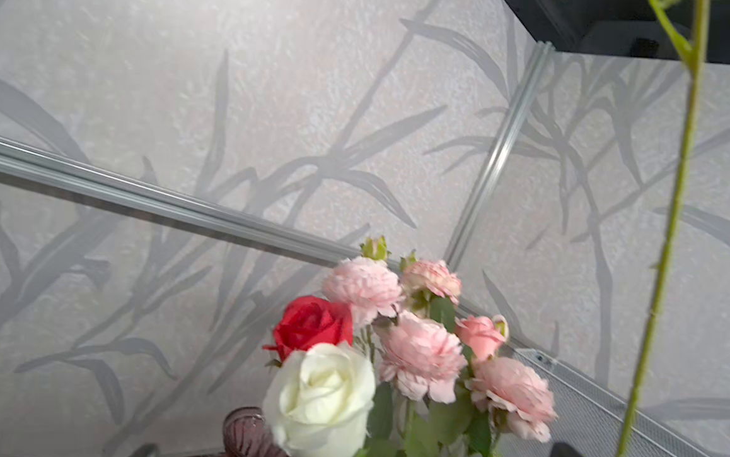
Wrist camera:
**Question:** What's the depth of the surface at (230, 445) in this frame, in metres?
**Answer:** approximately 0.454 m

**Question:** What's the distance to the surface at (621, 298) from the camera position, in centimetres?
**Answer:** approximately 78.1 cm

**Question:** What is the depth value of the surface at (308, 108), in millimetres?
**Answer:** approximately 675 mm

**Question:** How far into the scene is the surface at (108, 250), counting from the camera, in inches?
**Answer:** approximately 22.0 in

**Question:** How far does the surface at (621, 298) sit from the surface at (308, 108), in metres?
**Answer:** approximately 0.639 m

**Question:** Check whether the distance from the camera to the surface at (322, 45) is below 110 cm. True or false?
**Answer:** true

